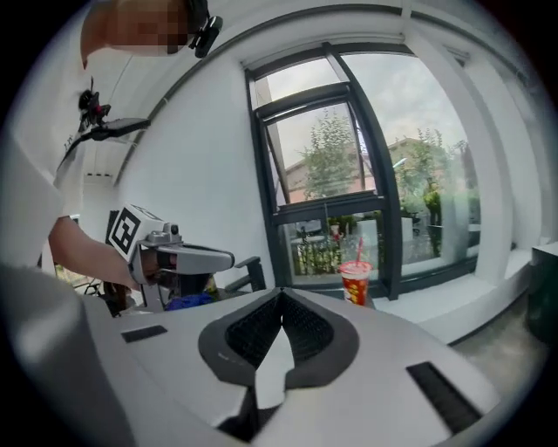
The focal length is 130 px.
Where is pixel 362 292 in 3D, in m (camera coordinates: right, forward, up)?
(0.225, 0.310, -0.188)

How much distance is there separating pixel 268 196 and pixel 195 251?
0.738 metres

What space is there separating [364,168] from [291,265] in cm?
91.8

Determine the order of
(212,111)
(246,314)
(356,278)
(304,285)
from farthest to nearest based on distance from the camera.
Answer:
(304,285) > (212,111) > (356,278) > (246,314)

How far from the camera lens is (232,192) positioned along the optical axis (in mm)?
679

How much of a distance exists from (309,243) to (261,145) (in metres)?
0.816

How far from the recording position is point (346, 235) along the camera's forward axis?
2.978 feet

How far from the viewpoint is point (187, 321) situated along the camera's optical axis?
5.1cm

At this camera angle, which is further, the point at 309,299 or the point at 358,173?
the point at 358,173

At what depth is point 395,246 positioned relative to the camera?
60.5cm

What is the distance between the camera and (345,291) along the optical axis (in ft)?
1.108

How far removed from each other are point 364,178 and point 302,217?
1.560ft

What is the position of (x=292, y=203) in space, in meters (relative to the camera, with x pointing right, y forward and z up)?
(0.070, 0.823, 0.129)

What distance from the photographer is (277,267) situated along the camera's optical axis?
906 millimetres

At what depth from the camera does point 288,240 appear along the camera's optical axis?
107.8 centimetres

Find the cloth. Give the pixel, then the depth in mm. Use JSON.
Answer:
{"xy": [187, 301], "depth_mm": 429}

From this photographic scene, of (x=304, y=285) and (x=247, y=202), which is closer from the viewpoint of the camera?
(x=247, y=202)

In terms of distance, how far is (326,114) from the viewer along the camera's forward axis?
75.0 centimetres
